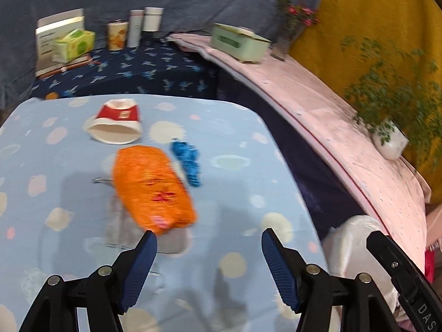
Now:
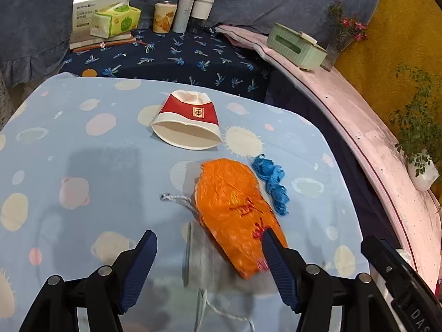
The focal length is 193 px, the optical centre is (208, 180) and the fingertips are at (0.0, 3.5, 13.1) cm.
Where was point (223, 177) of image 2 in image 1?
[135, 159]
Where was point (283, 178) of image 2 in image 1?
[200, 156]
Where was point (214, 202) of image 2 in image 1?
[125, 178]
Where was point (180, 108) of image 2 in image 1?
[111, 113]
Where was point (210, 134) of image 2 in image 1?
[130, 129]
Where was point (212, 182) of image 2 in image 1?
[125, 164]
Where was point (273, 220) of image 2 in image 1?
[178, 188]
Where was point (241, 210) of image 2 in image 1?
[146, 182]
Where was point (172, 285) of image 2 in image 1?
[95, 242]
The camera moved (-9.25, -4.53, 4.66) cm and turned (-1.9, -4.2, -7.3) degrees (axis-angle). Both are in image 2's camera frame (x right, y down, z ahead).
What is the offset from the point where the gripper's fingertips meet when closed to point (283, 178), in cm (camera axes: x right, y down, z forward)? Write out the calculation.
Match in image 1: (200, 156)
Lens distortion: too large to triangulate
Depth by eye: about 26.7 cm
Right of the camera: about 11.1 cm
Down from the camera: about -0.2 cm
From the fingertips = (right, down, depth) - fingertips = (11.1, -0.2, 26.7) - (0.0, 3.5, 13.1) = (11.1, -3.7, 13.6) cm
Is that point where the fingertips would close? no
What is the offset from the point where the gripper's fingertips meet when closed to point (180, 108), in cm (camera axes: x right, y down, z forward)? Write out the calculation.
Match in image 1: (111, 113)
Lens distortion: too large to triangulate
Depth by eye: about 24.6 cm
Right of the camera: about -3.7 cm
Down from the camera: about -9.7 cm
From the fingertips = (right, down, depth) - fingertips = (-3.7, -9.7, 24.6) - (0.0, 3.5, 13.1) = (-3.7, -13.2, 11.5) cm
Is that point where the fingertips would close? no
